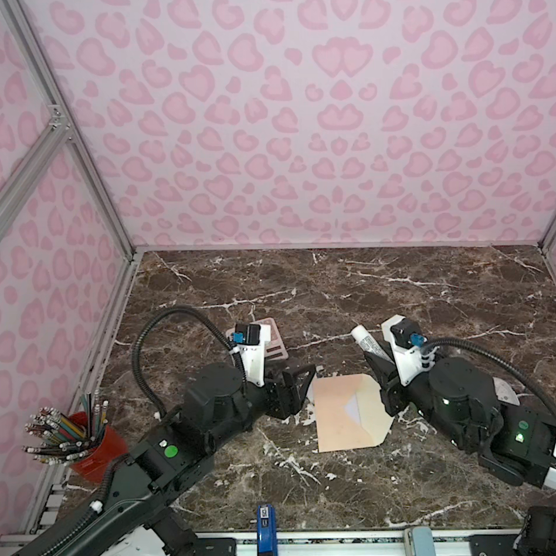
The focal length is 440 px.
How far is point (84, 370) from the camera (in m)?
1.04
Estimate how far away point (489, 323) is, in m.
1.06
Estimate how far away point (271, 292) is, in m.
1.14
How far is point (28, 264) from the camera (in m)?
0.87
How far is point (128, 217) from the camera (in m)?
1.20
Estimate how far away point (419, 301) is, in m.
1.11
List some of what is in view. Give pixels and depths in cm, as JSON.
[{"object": "blue black tool on rail", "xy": [266, 519], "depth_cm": 75.6}]
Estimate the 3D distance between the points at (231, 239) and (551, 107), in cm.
85.2
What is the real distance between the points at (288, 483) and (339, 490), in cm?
9.7
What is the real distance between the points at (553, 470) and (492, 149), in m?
0.78
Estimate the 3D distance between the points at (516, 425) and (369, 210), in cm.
75.3
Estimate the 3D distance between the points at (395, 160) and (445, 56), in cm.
25.2
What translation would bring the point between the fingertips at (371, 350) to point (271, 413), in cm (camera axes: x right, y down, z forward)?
-15.7, 8.7, -5.0
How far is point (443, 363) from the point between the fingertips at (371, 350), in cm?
18.7
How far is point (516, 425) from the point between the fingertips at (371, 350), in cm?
24.6
